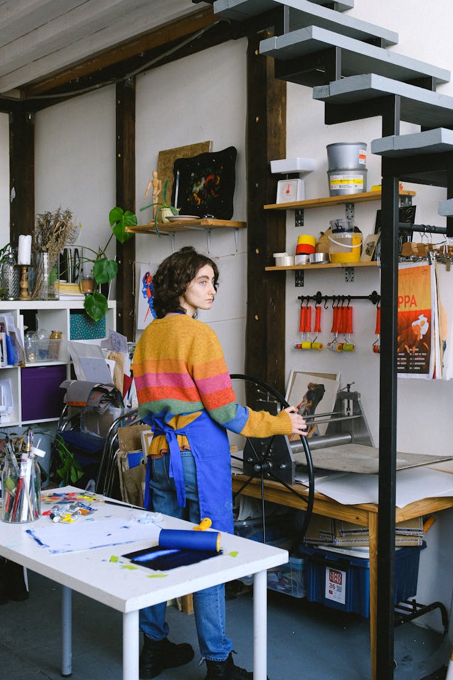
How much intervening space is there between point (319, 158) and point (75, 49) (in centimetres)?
240

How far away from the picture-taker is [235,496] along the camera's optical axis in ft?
11.8

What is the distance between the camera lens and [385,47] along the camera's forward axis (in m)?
3.26

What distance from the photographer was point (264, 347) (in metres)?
4.20

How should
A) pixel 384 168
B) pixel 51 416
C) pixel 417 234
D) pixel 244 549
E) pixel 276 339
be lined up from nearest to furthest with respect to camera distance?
pixel 244 549 < pixel 384 168 < pixel 417 234 < pixel 276 339 < pixel 51 416

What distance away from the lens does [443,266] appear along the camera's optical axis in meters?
3.46

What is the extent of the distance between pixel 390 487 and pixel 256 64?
2.62m

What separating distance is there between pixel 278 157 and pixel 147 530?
98.3 inches

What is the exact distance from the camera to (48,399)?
16.3ft

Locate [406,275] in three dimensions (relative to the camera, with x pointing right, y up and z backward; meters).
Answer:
(0.74, 0.26, -3.04)

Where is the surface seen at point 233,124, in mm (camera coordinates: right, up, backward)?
(42, 1310, -4520)

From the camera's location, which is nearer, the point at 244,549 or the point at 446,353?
the point at 244,549

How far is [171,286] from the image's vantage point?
9.30ft

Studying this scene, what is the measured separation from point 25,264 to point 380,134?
2549mm

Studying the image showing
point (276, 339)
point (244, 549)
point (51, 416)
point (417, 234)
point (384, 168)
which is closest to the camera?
point (244, 549)

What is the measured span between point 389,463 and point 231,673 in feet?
3.08

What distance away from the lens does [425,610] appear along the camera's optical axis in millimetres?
3264

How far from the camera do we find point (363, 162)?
143 inches

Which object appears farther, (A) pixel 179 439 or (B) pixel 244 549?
(A) pixel 179 439

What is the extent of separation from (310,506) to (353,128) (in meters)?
1.92

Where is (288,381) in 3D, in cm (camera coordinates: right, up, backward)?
(35, -23, -419)

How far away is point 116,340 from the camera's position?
481 centimetres

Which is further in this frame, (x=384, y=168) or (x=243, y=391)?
(x=243, y=391)
